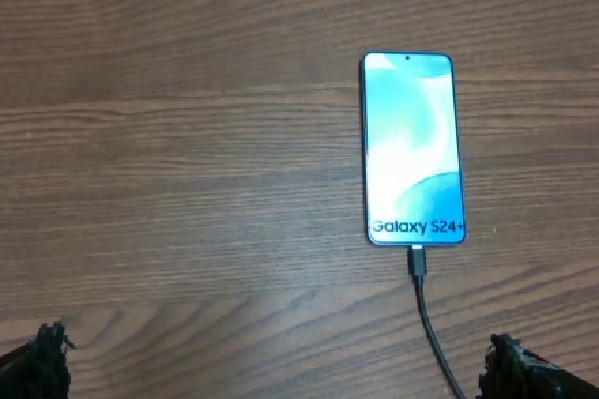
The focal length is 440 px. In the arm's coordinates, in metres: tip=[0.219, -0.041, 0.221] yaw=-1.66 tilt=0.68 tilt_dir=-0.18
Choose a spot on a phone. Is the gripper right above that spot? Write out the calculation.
Phone: at (414, 198)
Where the gripper would land: (256, 321)
Gap right in the picture ≈ 0.119 m
Gap up in the picture ≈ 0.093 m
Picture right, in the arm's axes = (cos(yaw), sin(yaw)) = (cos(-1.66), sin(-1.66)) = (-0.089, -0.996)
Picture up, in the arm's axes = (-sin(yaw), cos(yaw)) = (0.996, -0.089)
Move = gap right × picture right + gap up × picture up = 0.119 × (-0.089, -0.996) + 0.093 × (0.996, -0.089) = (0.082, -0.127) m
Goal = tip + move = (0.219, -0.041) + (0.082, -0.127) = (0.301, -0.168) m
Length of the move = √(0.082² + (-0.127)²) = 0.151 m
Lined up (within 0.02 m)? 0.151 ≥ 0.02, so no
